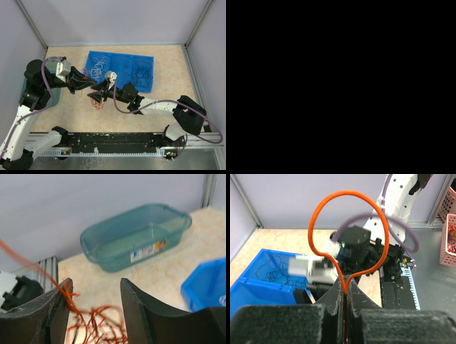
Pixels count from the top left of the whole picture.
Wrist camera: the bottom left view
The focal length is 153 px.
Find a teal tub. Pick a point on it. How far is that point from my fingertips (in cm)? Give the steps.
Where the fingertips would meet: at (97, 281), depth ≈ 14.9 cm
Teal tub: at (135, 236), depth ≈ 64.0 cm
Forward = object depth - fingertip depth = 64.0 - 14.9 = 49.1 cm
Right of the fingertips ≈ 14.6 cm
Down from the fingertips ≈ -12.0 cm
Distance = sqrt(forward^2 + right^2 + down^2) = sqrt(49.1^2 + 14.6^2 + (-12.0)^2) = 52.6 cm
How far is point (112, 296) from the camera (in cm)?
44.2
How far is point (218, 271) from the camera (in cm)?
31.3
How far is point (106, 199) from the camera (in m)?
0.59
